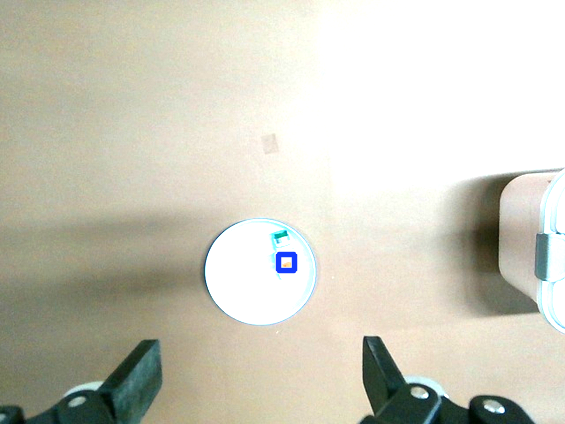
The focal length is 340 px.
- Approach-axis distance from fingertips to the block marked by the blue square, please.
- Something like 15.4 inches.
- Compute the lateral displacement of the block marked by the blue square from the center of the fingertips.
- Close to 0.4 inches right.
